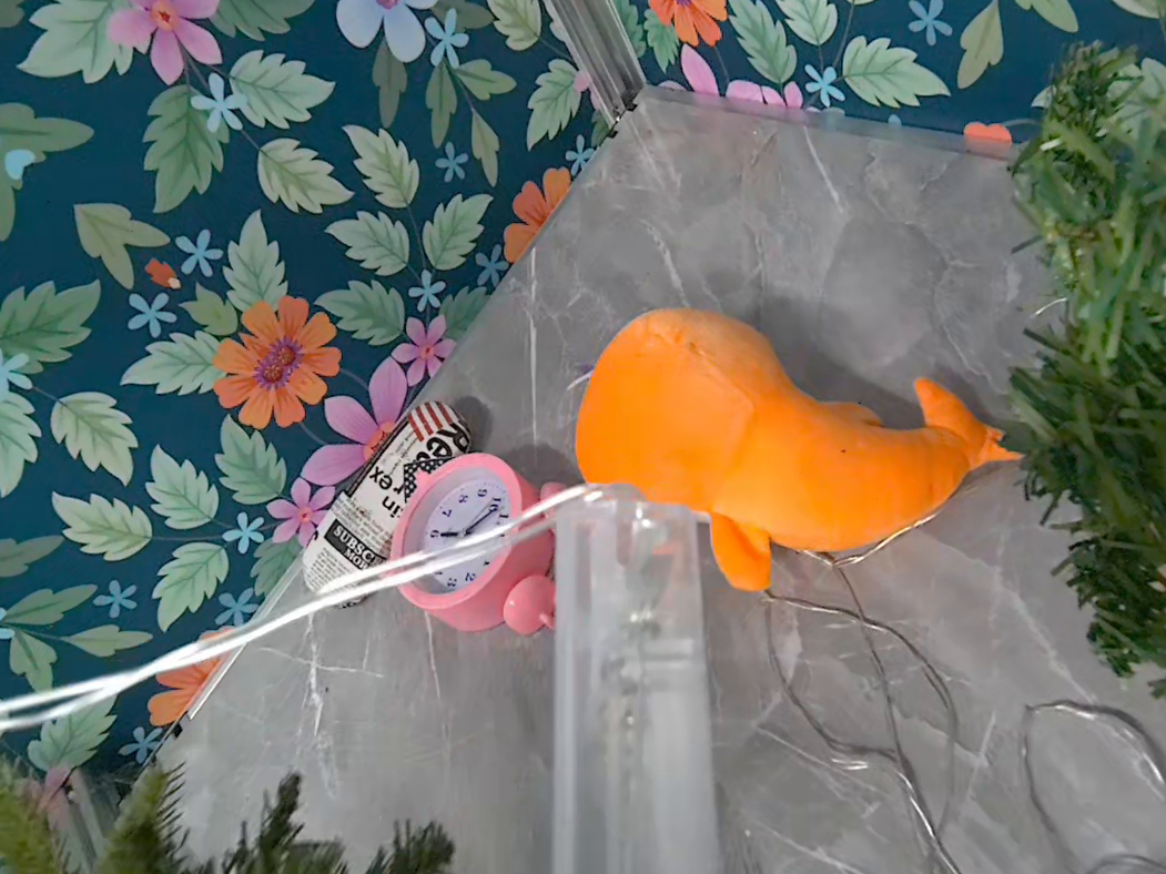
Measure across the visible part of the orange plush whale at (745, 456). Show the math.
Actual size ≈ 18.7 cm
Endpoints: (581, 404), (929, 515)
Size in the image = sqrt((929 - 581)^2 + (515 - 404)^2) = 365 px
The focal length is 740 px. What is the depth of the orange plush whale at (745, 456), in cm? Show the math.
Distance from the camera = focal length * actual size / size in the image = 740 * 18.7 / 365 = 37.9 cm
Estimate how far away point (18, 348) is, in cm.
48.7
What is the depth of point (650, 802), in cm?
8.5
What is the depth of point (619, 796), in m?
0.086
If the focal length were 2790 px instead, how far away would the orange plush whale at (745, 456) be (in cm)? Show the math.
Distance from the camera = focal length * actual size / size in the image = 2790 * 18.7 / 365 = 142.9 cm
